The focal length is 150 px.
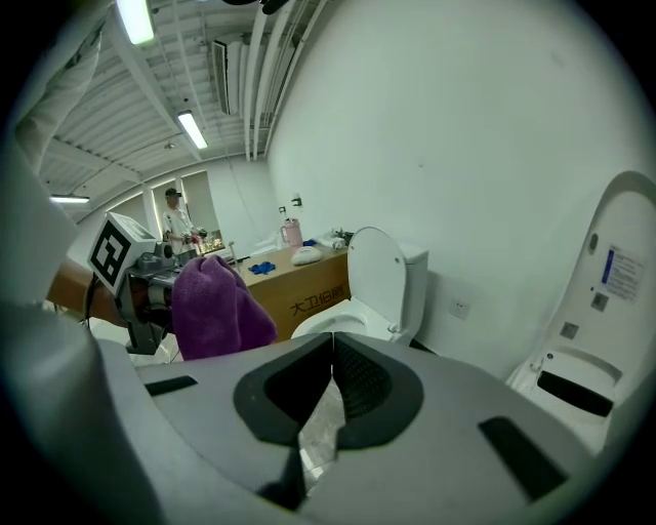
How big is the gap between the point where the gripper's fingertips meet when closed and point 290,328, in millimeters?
870

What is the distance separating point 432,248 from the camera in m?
0.613

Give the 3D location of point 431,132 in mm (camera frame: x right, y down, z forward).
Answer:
(394, -491, 429)

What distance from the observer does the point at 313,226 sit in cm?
184.0

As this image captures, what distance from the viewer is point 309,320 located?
778 millimetres

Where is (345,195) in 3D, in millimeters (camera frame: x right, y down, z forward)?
(124, -470, 1072)

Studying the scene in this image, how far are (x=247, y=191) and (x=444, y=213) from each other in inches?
163.30

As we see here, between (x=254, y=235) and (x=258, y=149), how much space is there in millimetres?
2137

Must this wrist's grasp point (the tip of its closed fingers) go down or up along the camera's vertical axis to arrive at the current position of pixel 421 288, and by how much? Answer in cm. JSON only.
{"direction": "down", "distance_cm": 6.3}

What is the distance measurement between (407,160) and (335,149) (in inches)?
25.03

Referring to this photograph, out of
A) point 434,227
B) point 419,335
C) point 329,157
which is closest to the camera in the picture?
point 434,227

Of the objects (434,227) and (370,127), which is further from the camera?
(370,127)

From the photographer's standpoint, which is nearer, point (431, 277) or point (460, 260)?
point (460, 260)

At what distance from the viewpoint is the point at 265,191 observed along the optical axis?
3.590m

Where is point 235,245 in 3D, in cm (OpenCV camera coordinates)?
(-242.2, -36.6, 362.4)

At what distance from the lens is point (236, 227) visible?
139.33 inches

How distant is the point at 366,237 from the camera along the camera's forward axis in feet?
2.114

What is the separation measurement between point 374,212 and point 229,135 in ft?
12.050

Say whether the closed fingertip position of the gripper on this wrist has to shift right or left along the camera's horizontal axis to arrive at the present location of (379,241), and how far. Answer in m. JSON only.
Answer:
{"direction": "right", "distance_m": 0.202}

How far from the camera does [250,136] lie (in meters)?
2.353

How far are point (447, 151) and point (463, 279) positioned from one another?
19.63 inches

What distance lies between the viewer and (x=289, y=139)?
5.611ft

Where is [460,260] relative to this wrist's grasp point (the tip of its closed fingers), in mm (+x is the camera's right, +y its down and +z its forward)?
(529, -48, 395)

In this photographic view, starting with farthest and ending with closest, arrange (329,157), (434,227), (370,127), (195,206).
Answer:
(195,206) > (329,157) > (370,127) > (434,227)

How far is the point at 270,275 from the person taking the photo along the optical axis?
2.583 feet

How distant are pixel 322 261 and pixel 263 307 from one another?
40.1 cm

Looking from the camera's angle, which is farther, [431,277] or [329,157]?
[329,157]
